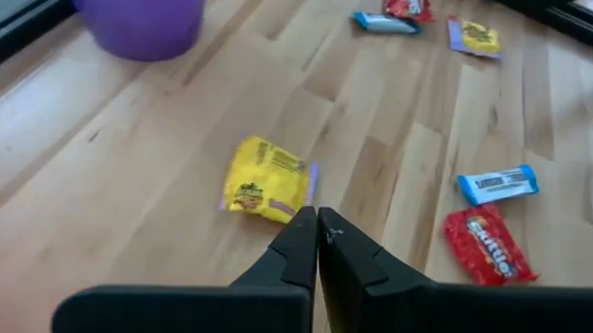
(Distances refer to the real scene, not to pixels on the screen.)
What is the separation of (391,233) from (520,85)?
319mm

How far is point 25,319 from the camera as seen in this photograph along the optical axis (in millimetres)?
194

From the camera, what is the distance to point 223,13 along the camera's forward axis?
37.0 centimetres

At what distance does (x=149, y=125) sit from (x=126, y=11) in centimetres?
9.3

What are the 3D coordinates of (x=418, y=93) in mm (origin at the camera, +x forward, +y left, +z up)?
(383, -144, 86)

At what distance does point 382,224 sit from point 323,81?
16.7 cm

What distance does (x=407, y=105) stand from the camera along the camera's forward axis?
36.8 centimetres

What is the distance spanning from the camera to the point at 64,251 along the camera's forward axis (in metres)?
0.216

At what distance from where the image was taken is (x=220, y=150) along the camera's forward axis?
28.3 cm

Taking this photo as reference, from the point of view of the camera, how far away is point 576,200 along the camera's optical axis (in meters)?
0.361

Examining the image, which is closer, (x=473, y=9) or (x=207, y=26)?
(x=207, y=26)

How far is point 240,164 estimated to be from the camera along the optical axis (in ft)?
0.861

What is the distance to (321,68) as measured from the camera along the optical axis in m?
0.365

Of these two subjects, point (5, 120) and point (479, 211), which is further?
point (479, 211)

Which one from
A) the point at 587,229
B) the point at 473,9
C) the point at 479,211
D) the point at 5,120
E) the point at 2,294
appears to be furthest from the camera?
the point at 473,9

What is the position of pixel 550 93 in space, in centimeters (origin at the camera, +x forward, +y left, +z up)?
(45.0, -35.2, 10.1)

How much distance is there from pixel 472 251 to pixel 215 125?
254 mm

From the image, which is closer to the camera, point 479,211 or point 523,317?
point 523,317

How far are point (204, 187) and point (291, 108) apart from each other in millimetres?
120

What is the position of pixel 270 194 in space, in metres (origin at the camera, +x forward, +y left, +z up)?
(0.250, 0.021, -0.022)

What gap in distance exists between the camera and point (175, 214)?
9.72 inches

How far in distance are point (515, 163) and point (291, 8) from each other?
32.3cm

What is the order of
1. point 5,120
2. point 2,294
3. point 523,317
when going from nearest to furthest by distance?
point 523,317 → point 2,294 → point 5,120
